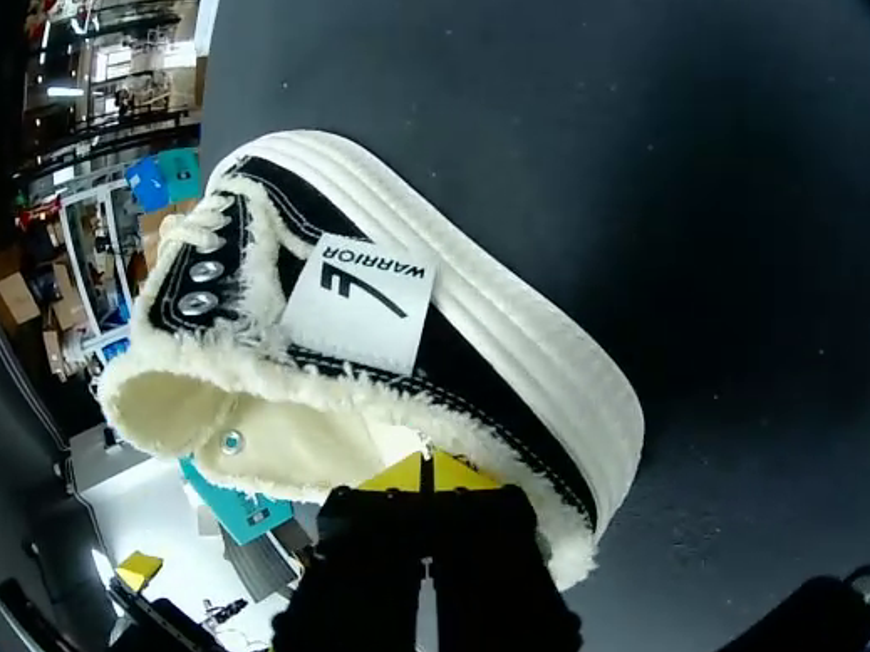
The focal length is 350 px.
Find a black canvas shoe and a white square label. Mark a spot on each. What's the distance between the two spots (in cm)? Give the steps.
Black canvas shoe: at (481, 367), depth: about 8.4 cm
White square label: at (357, 299), depth: about 8.8 cm
Offset across the image: about 3.5 cm
Depth offset = 8.8 - 8.4 = 0.4 cm
Straight-line distance = sqrt(offset across the image^2 + depth offset^2) = sqrt(3.5^2 + 0.4^2) = 3.5 cm
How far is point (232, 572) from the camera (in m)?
2.107
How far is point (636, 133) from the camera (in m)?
0.070
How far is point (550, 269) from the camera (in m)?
0.103
